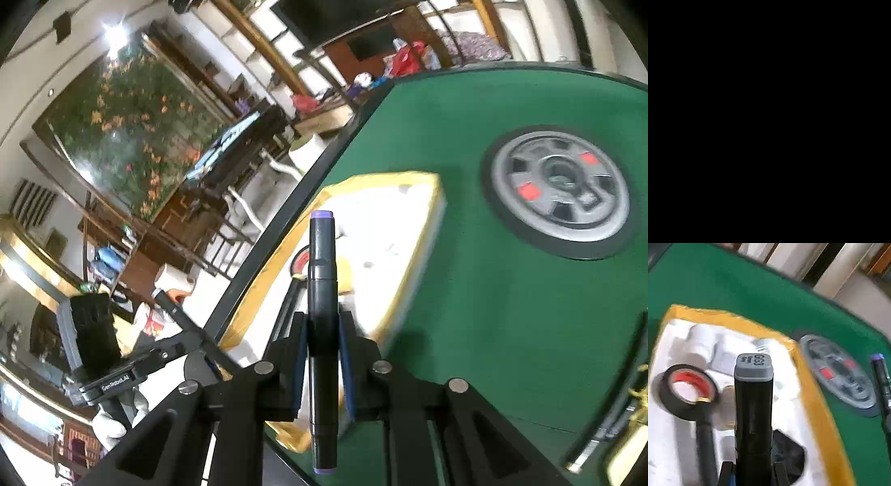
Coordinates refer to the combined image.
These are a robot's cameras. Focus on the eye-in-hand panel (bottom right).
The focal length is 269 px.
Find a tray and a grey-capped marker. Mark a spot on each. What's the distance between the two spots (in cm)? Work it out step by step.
Tray: pixel (825, 422), depth ~ 28.4 cm
Grey-capped marker: pixel (753, 430), depth ~ 9.3 cm
Difference across the image ~ 8.2 cm
Depth difference = 28.4 - 9.3 = 19.1 cm
Distance = sqrt(difference across the image**2 + depth difference**2) = sqrt(8.2**2 + 19.1**2) = 20.8 cm
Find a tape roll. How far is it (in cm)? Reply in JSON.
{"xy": [690, 391], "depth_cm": 26.7}
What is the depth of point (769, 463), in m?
0.106
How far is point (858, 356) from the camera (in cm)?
62.9
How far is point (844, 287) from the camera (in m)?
2.186
